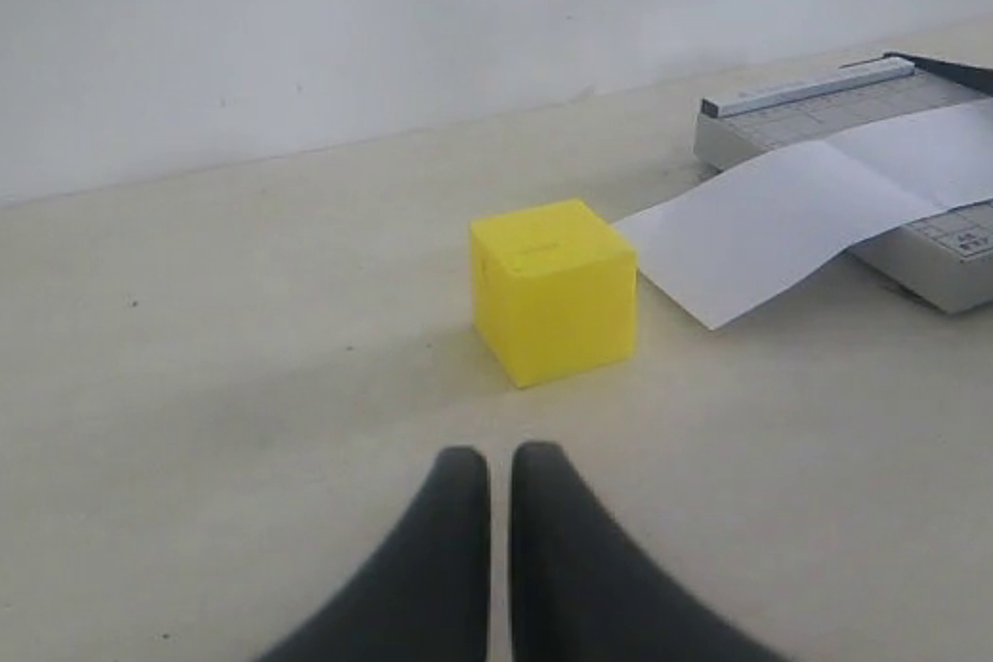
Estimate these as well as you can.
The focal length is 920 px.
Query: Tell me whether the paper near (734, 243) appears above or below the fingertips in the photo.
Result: above
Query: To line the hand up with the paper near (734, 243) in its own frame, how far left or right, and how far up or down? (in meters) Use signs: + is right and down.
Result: [0.134, 0.072]
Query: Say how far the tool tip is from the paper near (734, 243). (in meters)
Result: 0.388
